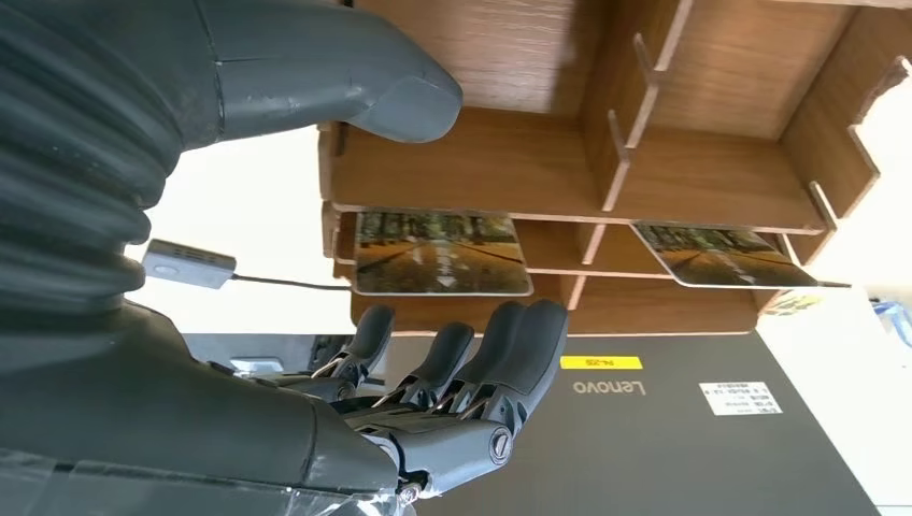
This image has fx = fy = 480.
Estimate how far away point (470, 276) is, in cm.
15.1
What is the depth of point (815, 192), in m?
0.20
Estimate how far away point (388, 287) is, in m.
0.14
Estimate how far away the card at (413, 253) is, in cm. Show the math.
Actual span ~ 5.5 cm
Endpoints: (354, 253), (521, 254)
Apparent span = sqrt((521 - 354)**2 + (254 - 253)**2) = 167 px
Distance from the camera = focal length * actual span / apparent span = 480 * 5.5 / 167 = 15.8 cm
